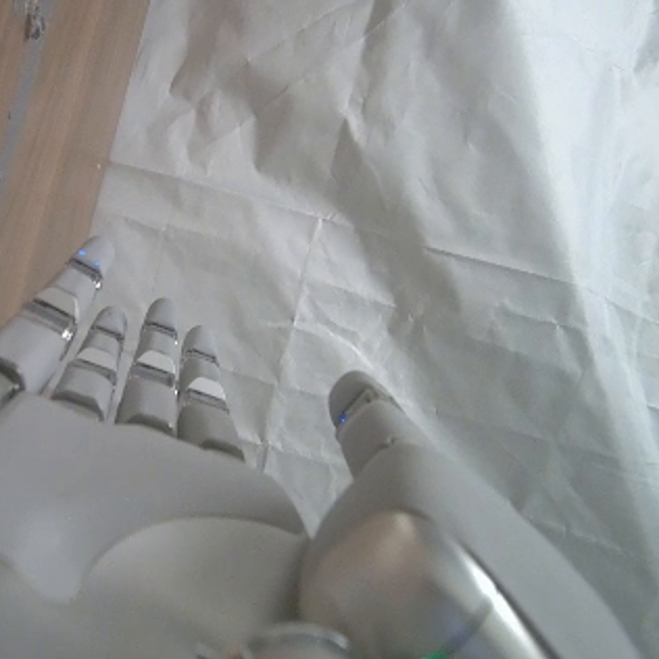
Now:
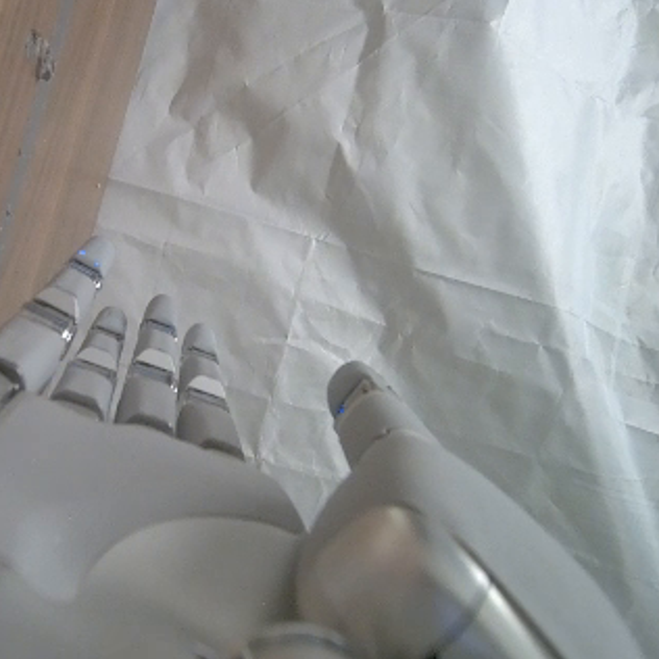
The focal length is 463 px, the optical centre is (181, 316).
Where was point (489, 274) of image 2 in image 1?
[503, 251]
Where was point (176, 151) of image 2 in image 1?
[177, 131]
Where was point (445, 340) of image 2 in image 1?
[457, 321]
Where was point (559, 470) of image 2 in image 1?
[579, 454]
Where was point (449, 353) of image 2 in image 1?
[462, 334]
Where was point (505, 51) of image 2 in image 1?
[518, 18]
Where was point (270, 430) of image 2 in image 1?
[276, 416]
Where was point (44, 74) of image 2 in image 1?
[34, 32]
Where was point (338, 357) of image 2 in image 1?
[347, 340]
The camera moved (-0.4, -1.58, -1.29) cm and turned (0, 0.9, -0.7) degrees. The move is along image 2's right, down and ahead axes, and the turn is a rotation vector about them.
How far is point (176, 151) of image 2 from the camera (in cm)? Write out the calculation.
Match in image 1: (177, 131)
Lens distortion: small, but non-square pixels can throw off triangulation
Depth by eye ≈ 52.7 cm
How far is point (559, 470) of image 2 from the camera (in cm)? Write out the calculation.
Match in image 1: (579, 454)
Lens distortion: small, but non-square pixels can throw off triangulation
Depth by eye ≈ 49.0 cm
